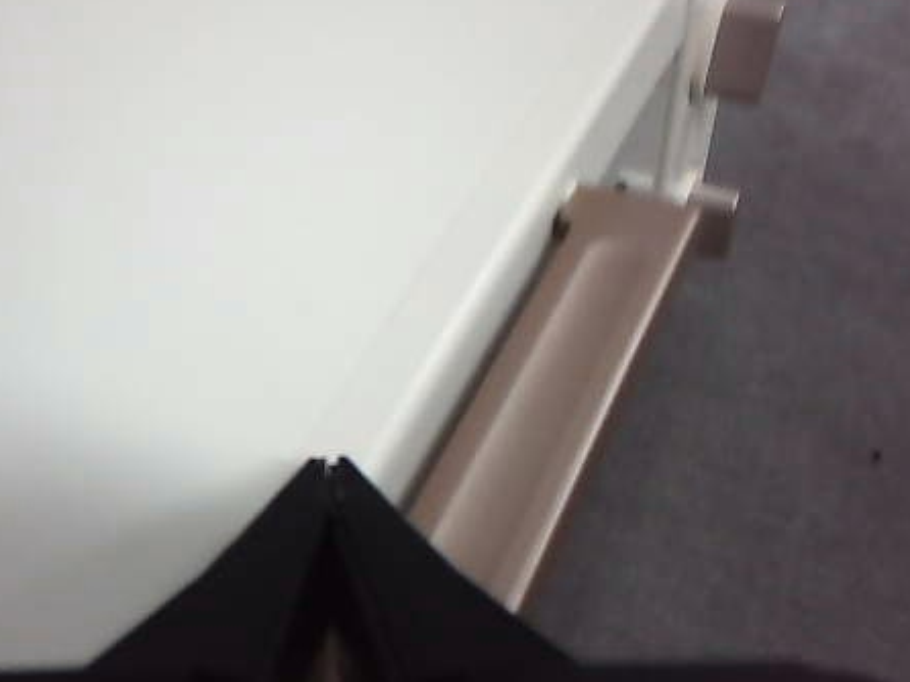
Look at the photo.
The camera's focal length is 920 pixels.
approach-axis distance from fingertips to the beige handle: 5 cm.
